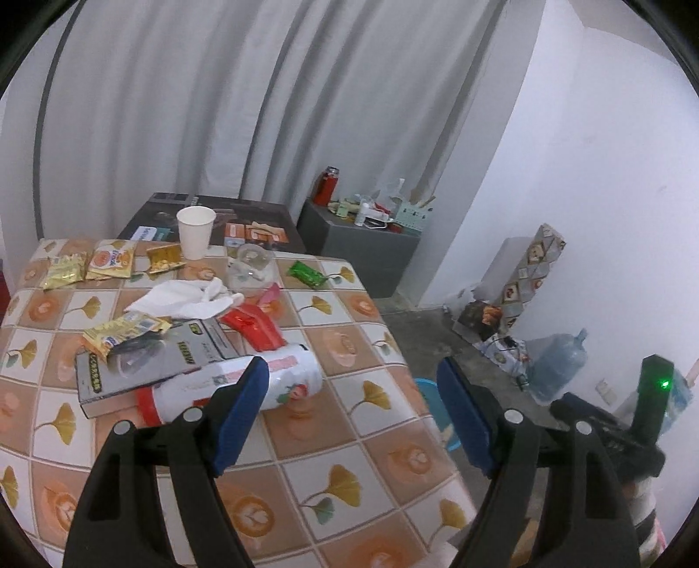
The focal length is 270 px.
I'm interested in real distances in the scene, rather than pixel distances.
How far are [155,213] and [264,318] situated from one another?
0.62 metres

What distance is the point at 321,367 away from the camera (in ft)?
1.19

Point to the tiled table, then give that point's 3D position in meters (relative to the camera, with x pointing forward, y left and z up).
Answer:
[350, 459], at (0.260, -0.004, -0.188)

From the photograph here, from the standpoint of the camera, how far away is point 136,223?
22.54 inches

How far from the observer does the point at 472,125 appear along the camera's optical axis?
116.5 cm

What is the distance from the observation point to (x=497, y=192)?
1263 millimetres

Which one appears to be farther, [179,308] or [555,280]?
[555,280]

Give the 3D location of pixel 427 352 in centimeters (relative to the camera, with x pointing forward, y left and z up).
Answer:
(127.0, -40.4, -30.1)

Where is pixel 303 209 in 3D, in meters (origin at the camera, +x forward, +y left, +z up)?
(1.246, 0.205, 0.393)

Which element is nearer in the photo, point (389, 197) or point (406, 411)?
point (406, 411)

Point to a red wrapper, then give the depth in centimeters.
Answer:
(254, 326), 35.6 centimeters

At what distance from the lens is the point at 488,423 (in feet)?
0.23

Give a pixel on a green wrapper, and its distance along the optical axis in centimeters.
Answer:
(308, 273), 52.1 centimeters

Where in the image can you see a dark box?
[219, 214]

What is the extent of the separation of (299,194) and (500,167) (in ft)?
3.48

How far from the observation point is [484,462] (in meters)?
0.06

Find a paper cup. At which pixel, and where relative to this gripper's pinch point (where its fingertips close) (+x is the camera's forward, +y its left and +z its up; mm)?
[195, 232], offset (283, 265, 139)

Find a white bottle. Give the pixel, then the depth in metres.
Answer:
[288,376], 0.273 metres

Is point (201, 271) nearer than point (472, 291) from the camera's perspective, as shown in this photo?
Yes

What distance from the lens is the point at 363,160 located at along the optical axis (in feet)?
4.19

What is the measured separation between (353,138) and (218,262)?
1009mm

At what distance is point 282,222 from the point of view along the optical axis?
2.857 feet

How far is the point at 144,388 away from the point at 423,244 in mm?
1509
